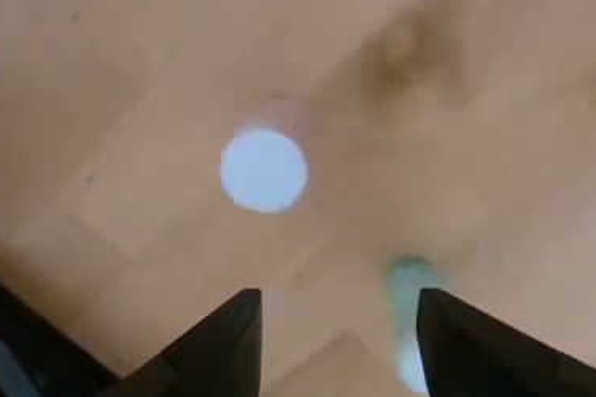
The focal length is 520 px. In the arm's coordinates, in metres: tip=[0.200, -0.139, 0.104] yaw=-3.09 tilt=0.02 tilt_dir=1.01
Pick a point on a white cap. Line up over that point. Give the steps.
White cap: at (264, 172)
Going straight down, the gripper lands at: (318, 171)
Offset right in the picture ≈ -0.019 m
Offset up in the picture ≈ 0.016 m
Picture right, in the arm's axes = (cos(yaw), sin(yaw)) = (cos(-3.09), sin(-3.09)) = (-0.999, -0.052)
Picture up, in the arm's axes = (-sin(yaw), cos(yaw)) = (0.052, -0.999)
Move = offset right * picture right + offset up * picture up = -0.019 * (-0.999, -0.052) + 0.016 * (0.052, -0.999) = (0.020, -0.015) m
New position = tip + move = (0.200, -0.139) + (0.020, -0.015) = (0.220, -0.154) m
Distance to move = sqrt(0.020^2 + (-0.015)^2) = 0.025 m
Already lined up (within 0.02 m)? 0.025 >= 0.02, so no
